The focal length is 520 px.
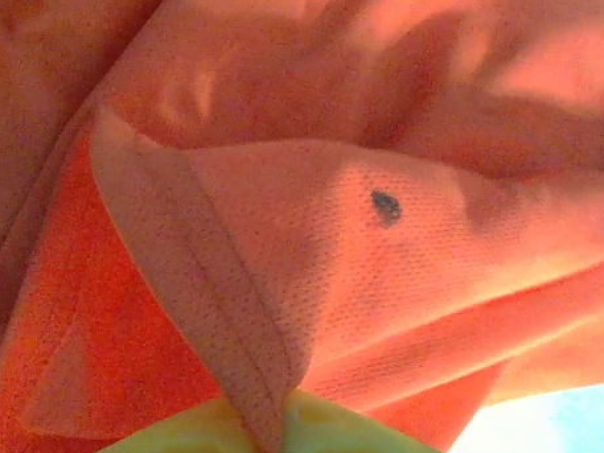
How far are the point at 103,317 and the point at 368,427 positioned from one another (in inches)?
3.48

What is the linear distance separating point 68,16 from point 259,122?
0.064m

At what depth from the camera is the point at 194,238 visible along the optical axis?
0.094 m

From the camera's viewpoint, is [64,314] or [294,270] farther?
[64,314]

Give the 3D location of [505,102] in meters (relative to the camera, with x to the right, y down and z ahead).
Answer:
(0.088, -0.054, 0.231)

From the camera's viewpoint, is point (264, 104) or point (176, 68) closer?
point (176, 68)

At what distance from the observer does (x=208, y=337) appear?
0.276 ft

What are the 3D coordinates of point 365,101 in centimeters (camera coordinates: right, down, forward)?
(2.3, -4.6, 19.2)

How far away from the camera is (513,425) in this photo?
1.144ft

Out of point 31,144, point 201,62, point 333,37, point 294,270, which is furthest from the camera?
point 333,37

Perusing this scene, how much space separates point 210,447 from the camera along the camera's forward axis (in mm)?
69

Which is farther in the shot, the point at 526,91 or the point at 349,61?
the point at 526,91

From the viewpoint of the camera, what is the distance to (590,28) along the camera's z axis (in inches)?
10.49

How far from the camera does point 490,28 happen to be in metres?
0.225

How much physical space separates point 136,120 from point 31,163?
30 mm

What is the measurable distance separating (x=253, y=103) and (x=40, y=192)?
70 millimetres

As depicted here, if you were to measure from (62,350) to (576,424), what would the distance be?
416 millimetres

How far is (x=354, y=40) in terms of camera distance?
0.609 feet

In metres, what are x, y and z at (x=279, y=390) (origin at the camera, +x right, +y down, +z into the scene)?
(-0.004, 0.026, 0.082)

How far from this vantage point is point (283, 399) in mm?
82

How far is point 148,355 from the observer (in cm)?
13.9

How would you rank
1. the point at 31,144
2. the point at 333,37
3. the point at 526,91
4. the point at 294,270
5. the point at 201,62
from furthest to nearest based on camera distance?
the point at 526,91 > the point at 333,37 > the point at 201,62 > the point at 31,144 > the point at 294,270

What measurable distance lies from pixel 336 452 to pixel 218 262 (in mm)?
38
